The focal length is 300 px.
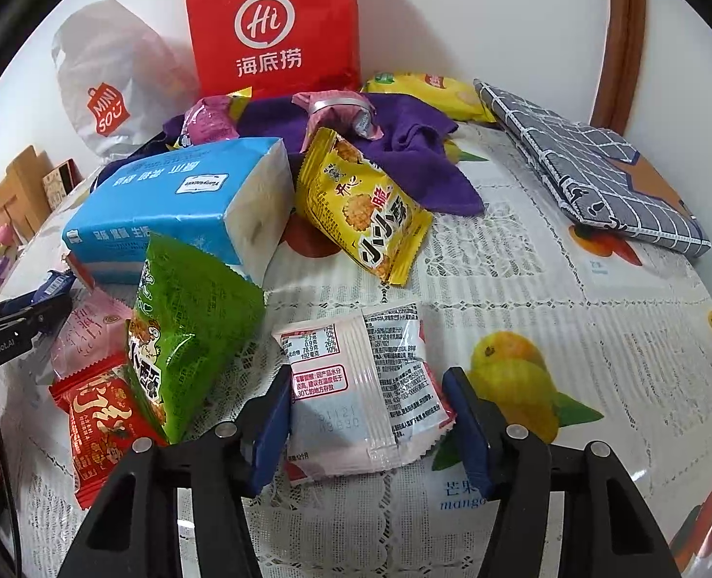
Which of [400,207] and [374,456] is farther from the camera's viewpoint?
[400,207]

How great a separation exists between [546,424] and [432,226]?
0.448 ft

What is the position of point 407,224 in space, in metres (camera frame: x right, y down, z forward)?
(0.028, -0.036, 0.164)

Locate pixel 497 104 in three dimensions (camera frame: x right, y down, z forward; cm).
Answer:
(16.2, -21.8, 27.2)

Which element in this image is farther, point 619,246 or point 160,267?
point 619,246

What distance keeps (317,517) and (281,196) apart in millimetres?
171

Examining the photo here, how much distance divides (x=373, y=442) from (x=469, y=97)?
424 mm

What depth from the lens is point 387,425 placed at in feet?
0.302

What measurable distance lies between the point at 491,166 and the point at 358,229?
17.4cm

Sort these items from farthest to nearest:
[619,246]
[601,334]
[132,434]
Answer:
[619,246] → [601,334] → [132,434]

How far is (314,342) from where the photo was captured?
11.2cm

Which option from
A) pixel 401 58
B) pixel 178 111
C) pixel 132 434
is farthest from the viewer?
pixel 401 58

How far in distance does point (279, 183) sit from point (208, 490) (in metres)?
0.163

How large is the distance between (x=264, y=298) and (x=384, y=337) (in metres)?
0.074

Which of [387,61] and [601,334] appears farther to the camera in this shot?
[387,61]

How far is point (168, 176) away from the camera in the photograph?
0.137 metres

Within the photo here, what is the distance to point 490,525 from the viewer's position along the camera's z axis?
0.239 ft

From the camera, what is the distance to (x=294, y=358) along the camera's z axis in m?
0.108

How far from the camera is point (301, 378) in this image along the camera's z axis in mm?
103

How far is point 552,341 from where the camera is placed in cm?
12.7

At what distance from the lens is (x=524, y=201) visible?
8.07 inches

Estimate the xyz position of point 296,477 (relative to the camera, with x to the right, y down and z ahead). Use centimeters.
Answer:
(-2.2, 6.6, 8.8)

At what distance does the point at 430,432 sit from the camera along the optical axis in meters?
0.090
